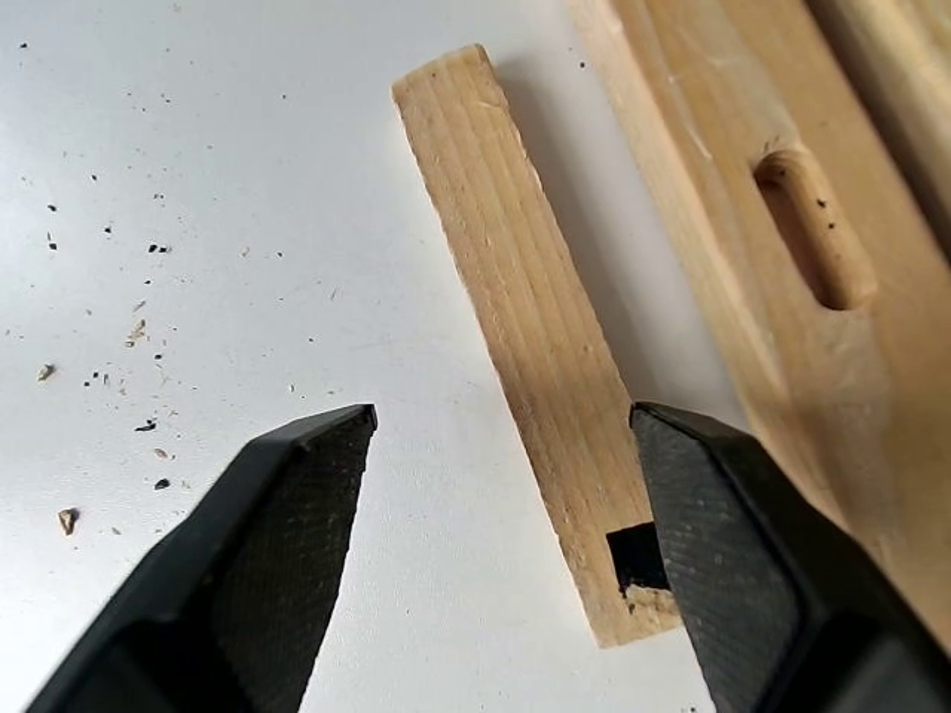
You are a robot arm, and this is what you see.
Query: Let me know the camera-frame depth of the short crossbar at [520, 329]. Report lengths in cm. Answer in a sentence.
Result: Relative to the camera, the short crossbar at [520, 329] sits at a depth of 11.6 centimetres.
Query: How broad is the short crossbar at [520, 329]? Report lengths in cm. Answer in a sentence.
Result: The real width of the short crossbar at [520, 329] is roughly 2.8 centimetres.
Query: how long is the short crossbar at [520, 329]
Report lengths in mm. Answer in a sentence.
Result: The estimated length of the short crossbar at [520, 329] is 159 millimetres.
